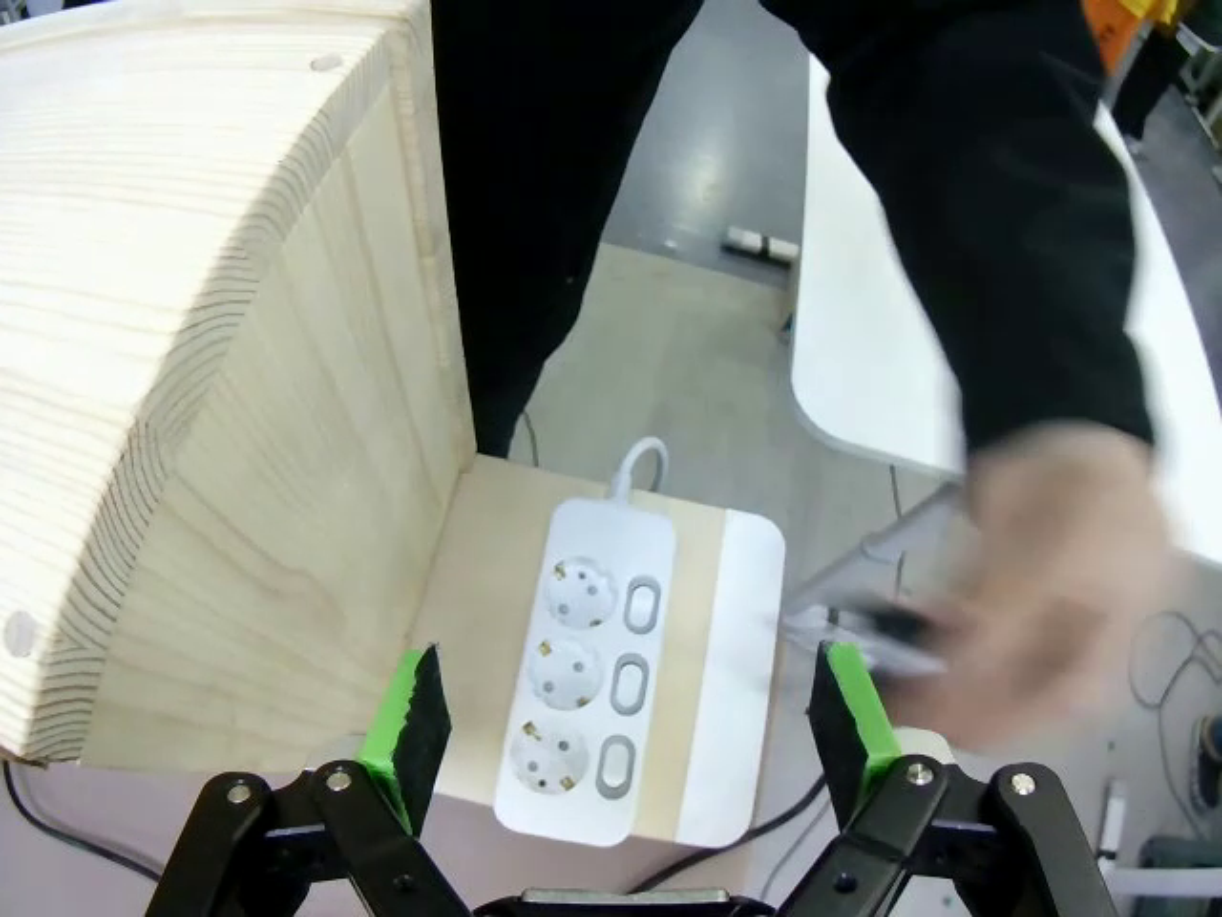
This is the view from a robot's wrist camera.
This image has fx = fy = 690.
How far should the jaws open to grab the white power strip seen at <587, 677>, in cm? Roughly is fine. 7 cm
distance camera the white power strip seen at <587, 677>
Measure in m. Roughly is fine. 0.34 m
